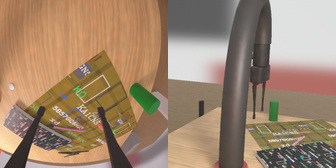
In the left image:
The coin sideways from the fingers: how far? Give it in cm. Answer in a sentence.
The side offset from the fingertips to the coin works out to 16.5 centimeters to the left.
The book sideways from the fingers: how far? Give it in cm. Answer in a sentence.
The side offset from the fingertips to the book works out to 11.0 centimeters to the left.
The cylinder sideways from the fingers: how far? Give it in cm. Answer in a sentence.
The side offset from the fingertips to the cylinder works out to 16.1 centimeters to the right.
